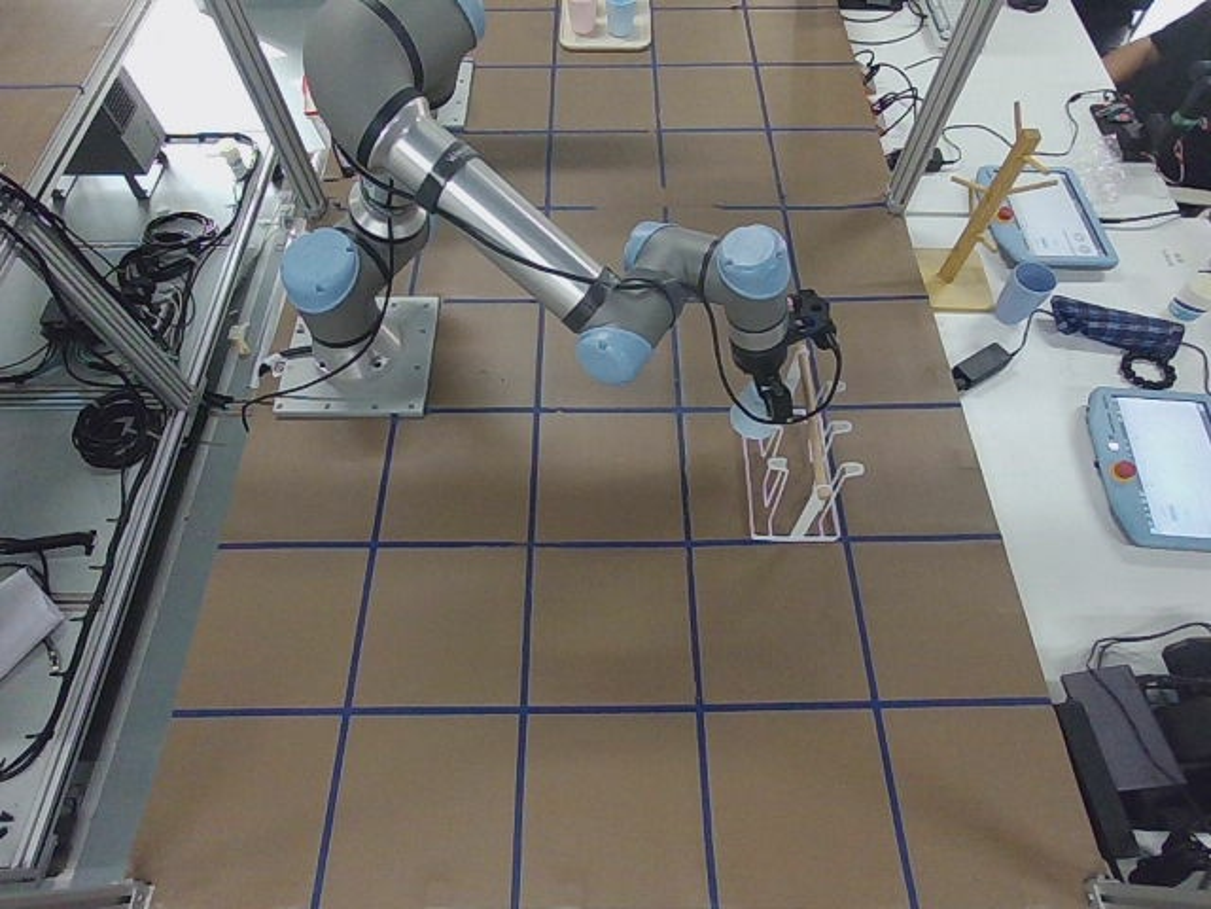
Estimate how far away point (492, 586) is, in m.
1.030
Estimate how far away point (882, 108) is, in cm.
163.3
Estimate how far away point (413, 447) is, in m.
1.148
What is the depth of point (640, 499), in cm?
109.3
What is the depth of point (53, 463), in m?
1.872
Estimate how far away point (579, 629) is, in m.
0.999
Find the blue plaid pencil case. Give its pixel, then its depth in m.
(1083, 320), 1.314 m
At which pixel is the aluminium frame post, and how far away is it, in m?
(956, 67), 1.142 m
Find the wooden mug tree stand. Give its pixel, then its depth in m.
(962, 277), 1.400 m
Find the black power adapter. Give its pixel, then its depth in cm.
(979, 366), 128.3 cm
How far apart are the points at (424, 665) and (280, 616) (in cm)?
22.6
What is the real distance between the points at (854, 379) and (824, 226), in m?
0.372
